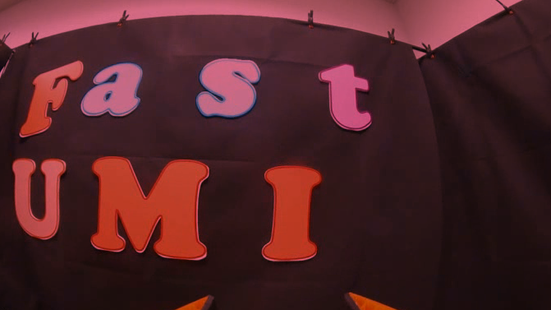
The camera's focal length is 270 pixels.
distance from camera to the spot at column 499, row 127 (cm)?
68.2 cm, roughly.
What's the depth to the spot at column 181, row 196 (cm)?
Around 69.3 cm.
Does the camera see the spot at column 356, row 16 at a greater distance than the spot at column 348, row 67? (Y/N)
Y
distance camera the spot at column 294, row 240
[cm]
Approximately 71.6 cm.
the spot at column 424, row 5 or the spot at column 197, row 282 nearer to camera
Pretty sure it's the spot at column 197, row 282.
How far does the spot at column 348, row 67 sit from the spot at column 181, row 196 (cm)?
That's roughly 81.2 cm.
